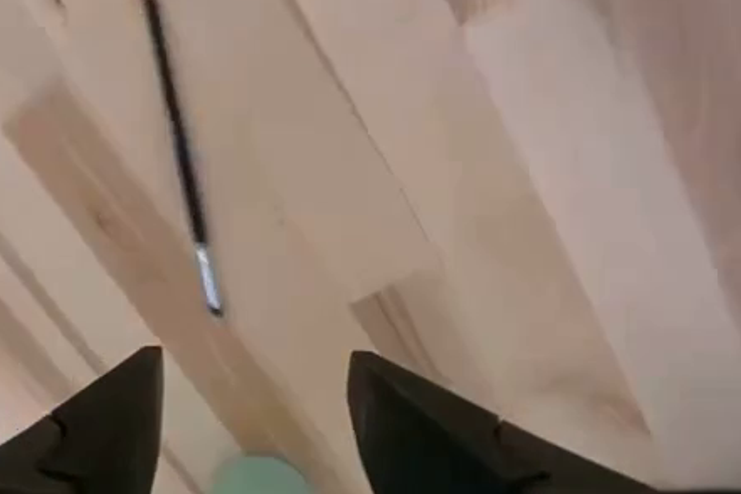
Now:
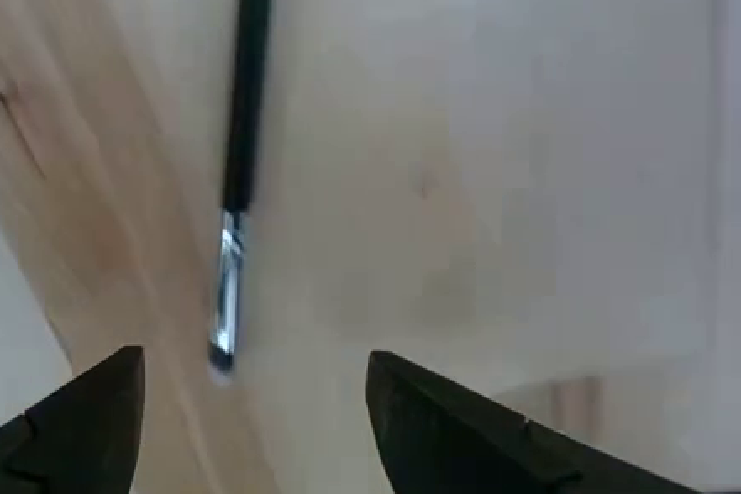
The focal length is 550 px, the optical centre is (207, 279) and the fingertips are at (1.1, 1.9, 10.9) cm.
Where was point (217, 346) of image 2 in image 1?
[211, 306]
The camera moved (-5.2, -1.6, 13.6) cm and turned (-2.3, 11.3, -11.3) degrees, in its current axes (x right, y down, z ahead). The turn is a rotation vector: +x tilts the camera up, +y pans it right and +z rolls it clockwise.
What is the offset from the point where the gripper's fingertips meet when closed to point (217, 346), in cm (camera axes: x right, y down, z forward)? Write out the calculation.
Same point in image 1: (211, 306)
Lens distortion: small
Without the rotation = (211, 306) rotated by (2.3, -11.3, 11.3) degrees = (99, 274)
Disparity in x = 99 − 217 = -118 px
Pixels from centre = 99 − 207 = -108 px
Depth = (focal length × move right − pixels from centre × move ahead) ÷ disparity = (550 × (-5.2) − (-108) × 13.6) ÷ (-118) = (-2860 − (-1468.8)) ÷ (-118) = -1391.2 ÷ (-118) = 11.8 cm
Right of the camera = (x − centre x) × depth ÷ focal length = (217 − 207) × 11.8 ÷ 550 = 0.2 cm
Down from the camera = (y − centre y) × depth ÷ focal length = (346 − 279) × 11.8 ÷ 550 = 1.4 cm
From the fingertips = (right, down, depth) − fingertips = (0.2, 1.4, 11.8) − (1.1, 1.9, 10.9) = (-0.9, -0.5, 0.9) cm
Between the fingers? maybe
